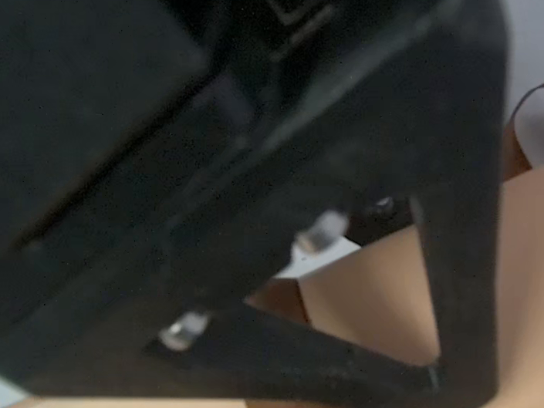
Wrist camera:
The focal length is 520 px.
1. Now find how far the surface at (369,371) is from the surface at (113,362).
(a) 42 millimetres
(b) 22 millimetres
a
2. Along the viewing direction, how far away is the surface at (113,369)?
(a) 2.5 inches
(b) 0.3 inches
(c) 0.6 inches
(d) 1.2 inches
a
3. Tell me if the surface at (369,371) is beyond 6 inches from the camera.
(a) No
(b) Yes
a
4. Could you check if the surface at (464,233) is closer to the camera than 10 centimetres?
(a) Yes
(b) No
a
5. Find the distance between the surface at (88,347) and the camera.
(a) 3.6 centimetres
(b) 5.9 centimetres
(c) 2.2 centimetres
b
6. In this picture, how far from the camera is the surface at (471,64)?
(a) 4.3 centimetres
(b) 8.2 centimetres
a
